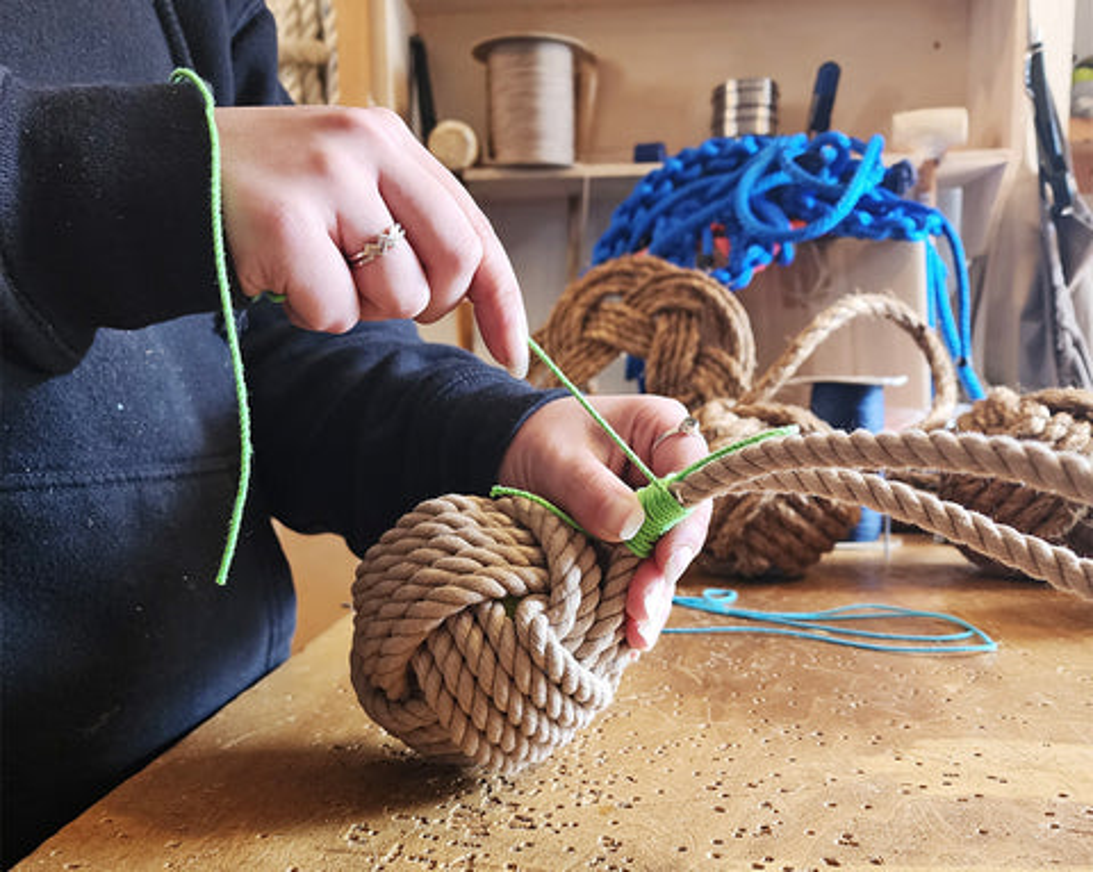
**Question:** Camera-to-pixel (299, 48) range, in mm? Digits only.
**Answer:** 1224

**Question:** Camera-to-monkey fist knot at (488, 631) range, in mm? Digits only.
**Answer:** 570

**Question:** Camera-to-pixel (691, 181) range, in mm? Digits only.
**Answer:** 1170

**Question:** Camera-to-blue rope pile at (789, 215) range, in mm? Digits only.
**Answer:** 1126

**Question:** Camera-to-pixel (483, 531) range, in mm? Digits only.
**Answer:** 590

**Question:** Camera-to-pixel (126, 570) range, in mm? Digits only.
**Answer:** 649

